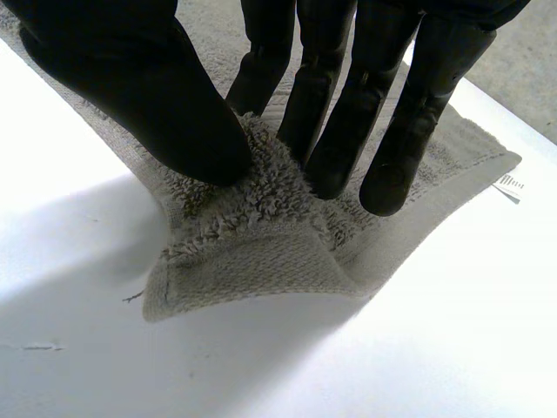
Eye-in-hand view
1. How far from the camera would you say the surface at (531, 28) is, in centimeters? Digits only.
53.9
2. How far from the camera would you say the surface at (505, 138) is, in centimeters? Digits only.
43.6
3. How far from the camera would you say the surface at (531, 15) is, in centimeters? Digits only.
53.4
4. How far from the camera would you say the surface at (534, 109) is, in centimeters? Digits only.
56.8
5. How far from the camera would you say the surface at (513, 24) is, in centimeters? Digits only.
55.0
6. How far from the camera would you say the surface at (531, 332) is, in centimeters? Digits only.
17.2
